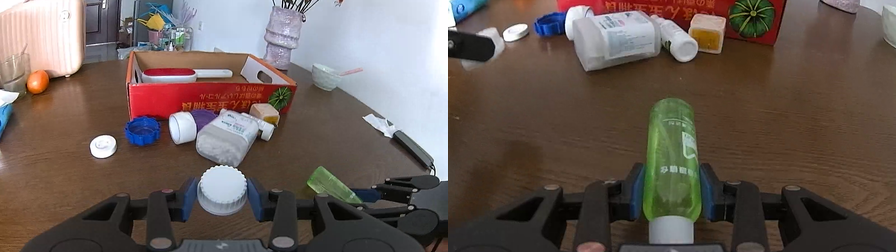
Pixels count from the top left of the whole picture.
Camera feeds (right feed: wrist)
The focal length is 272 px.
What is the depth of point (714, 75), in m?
0.277
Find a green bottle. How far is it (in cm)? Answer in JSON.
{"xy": [672, 163], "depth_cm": 12.7}
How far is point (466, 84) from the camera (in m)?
0.255
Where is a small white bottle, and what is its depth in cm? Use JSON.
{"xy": [676, 39], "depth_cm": 28.3}
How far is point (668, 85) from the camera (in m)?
0.260
